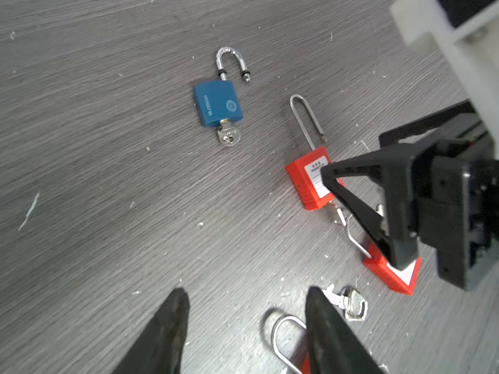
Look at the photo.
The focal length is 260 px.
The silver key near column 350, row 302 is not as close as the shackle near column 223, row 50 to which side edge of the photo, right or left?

Left

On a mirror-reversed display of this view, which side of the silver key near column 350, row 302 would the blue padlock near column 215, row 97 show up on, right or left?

Right

